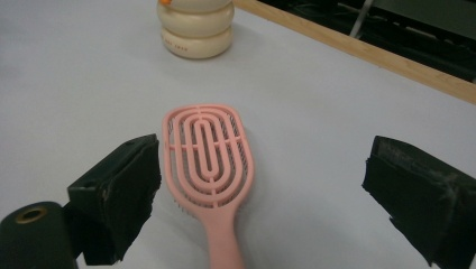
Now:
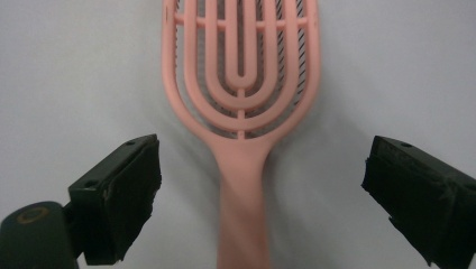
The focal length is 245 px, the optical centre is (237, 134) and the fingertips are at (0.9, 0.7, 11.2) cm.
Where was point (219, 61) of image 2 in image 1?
[196, 165]
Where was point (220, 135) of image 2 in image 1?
[203, 206]
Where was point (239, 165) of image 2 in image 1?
[218, 224]
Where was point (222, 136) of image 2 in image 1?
[204, 207]
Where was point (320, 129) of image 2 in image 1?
[268, 201]
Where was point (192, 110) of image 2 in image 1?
[184, 194]
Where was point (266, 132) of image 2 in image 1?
[230, 200]
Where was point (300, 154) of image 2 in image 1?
[259, 218]
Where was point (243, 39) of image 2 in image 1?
[208, 152]
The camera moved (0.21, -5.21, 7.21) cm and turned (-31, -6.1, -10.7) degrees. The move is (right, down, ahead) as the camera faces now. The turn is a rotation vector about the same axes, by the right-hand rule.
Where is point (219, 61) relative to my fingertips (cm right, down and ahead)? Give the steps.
In image 1: (196, 165)
Lens distortion: small
Without the rotation = (196, 165) rotated by (31, 6.1, 10.7) degrees = (228, 21)
Shift in y = 21 − 61 = -40 px
Pixels from centre = 21 − 134 = -113 px
Depth = (focal length × move down − pixels from centre × move ahead) ÷ shift = (245 × (-5.21) − (-113) × 7.21) ÷ (-40) = (-1276.45 − (-814.73)) ÷ (-40) = -461.72 ÷ (-40) = 11.5 cm
Right of the camera = (x − centre x) × depth ÷ focal length = (219 − 237) × 11.5 ÷ 245 = -0.8 cm
Down from the camera = (y − centre y) × depth ÷ focal length = (61 − 134) × 11.5 ÷ 245 = -3.4 cm
Offset = (right, down, depth) − fingertips = (-0.8, -3.4, 11.5) − (0.9, 0.7, 11.2) = (-1.7, -4.1, 0.3) cm
If I closed now, would that point be between the fingertips? no
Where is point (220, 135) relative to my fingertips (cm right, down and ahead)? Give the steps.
In image 1: (203, 206)
Lens distortion: small
Without the rotation = (203, 206) rotated by (31, 6.1, 10.7) degrees = (230, 66)
Shift in y = 66 − 135 = -69 px
Pixels from centre = 66 − 134 = -68 px
Depth = (focal length × move down − pixels from centre × move ahead) ÷ shift = (245 × (-5.21) − (-68) × 7.21) ÷ (-69) = (-1276.45 − (-490.28)) ÷ (-69) = -786.17 ÷ (-69) = 11.4 cm
Right of the camera = (x − centre x) × depth ÷ focal length = (220 − 237) × 11.4 ÷ 245 = -0.8 cm
Down from the camera = (y − centre y) × depth ÷ focal length = (135 − 134) × 11.4 ÷ 245 = 0.0 cm
Offset = (right, down, depth) − fingertips = (-0.8, 0.0, 11.4) − (0.9, 0.7, 11.2) = (-1.7, -0.7, 0.2) cm
If I closed now, would that point be between the fingertips? yes
